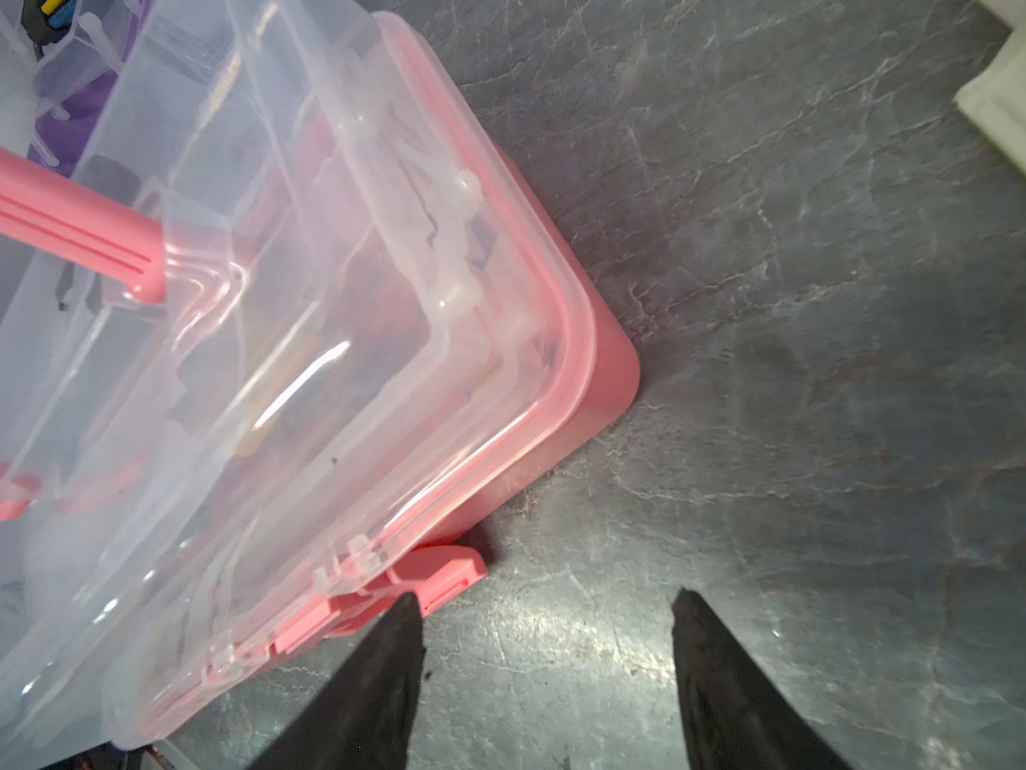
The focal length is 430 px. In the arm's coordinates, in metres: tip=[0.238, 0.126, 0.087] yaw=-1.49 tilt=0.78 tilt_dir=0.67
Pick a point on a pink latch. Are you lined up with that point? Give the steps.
Pink latch: at (441, 577)
Spot straight below the gripper: (644, 552)
Error right in the picture ≈ -0.073 m
Error up in the picture ≈ -0.011 m
Picture right, in the arm's axes = (cos(yaw), sin(yaw)) = (cos(-1.49), sin(-1.49)) = (0.081, -0.997)
Picture up, in the arm's axes = (-sin(yaw), cos(yaw)) = (0.997, 0.081)
Move = error right · picture right + error up · picture up = -0.073 · (0.081, -0.997) + (-0.011) · (0.997, 0.081) = (-0.017, 0.072) m
Target = tip + move = (0.238, 0.126) + (-0.017, 0.072) = (0.221, 0.198) m
Length of the move = √((-0.017)² + 0.072²) = 0.074 m
Lined up (within 0.02 m)? 0.074 ≥ 0.02, so no
